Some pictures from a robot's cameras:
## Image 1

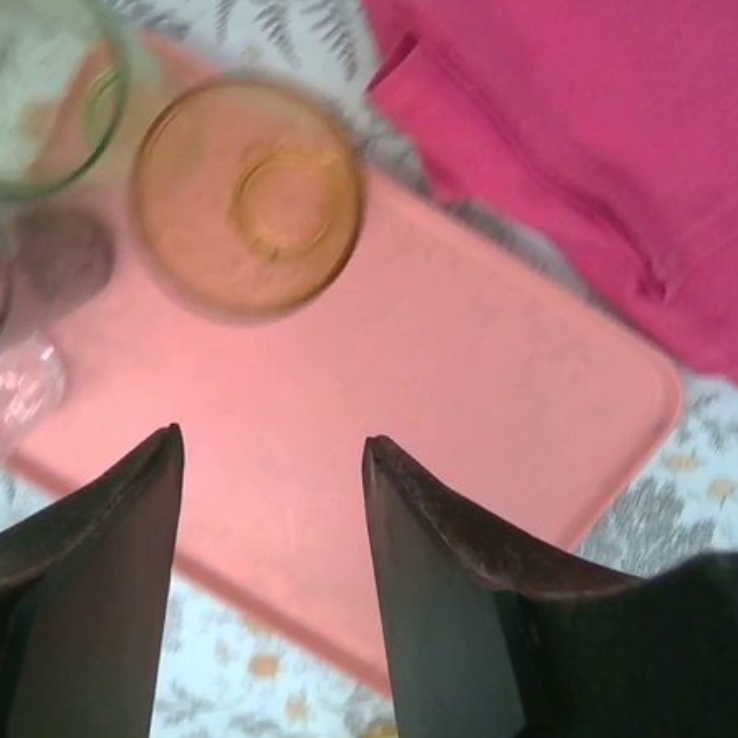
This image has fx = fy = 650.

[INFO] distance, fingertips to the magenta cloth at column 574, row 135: 25.1 centimetres
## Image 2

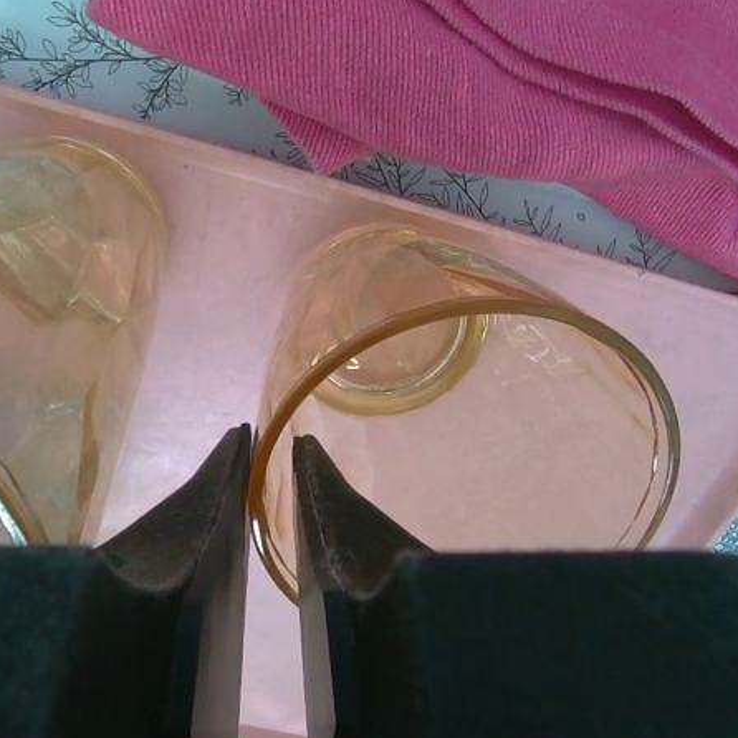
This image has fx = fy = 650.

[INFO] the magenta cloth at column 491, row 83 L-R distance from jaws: Right 4.9 centimetres
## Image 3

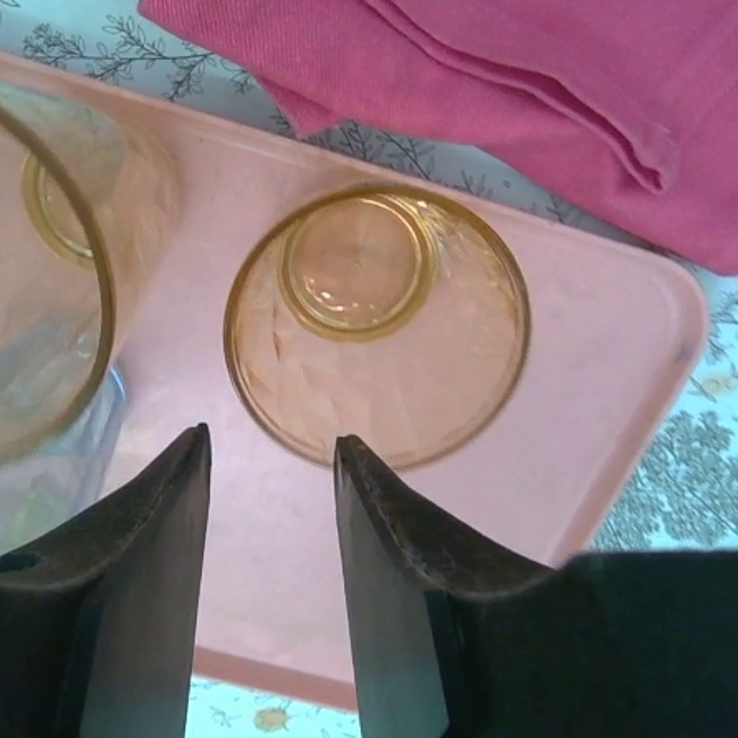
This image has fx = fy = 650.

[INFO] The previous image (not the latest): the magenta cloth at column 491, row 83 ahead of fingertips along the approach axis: 6.0 centimetres
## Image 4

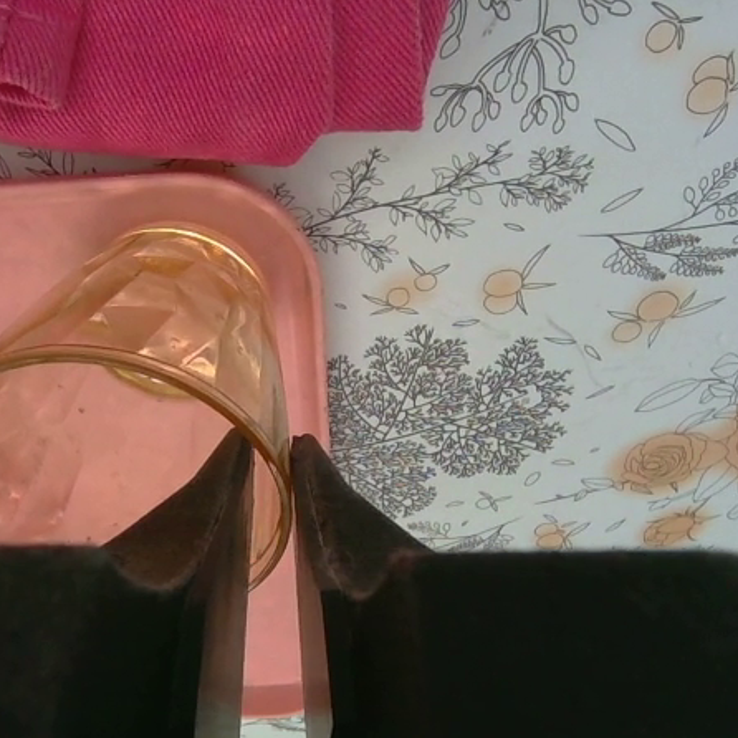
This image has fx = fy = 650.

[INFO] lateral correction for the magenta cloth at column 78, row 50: Left
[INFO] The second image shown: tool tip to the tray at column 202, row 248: 7.6 centimetres
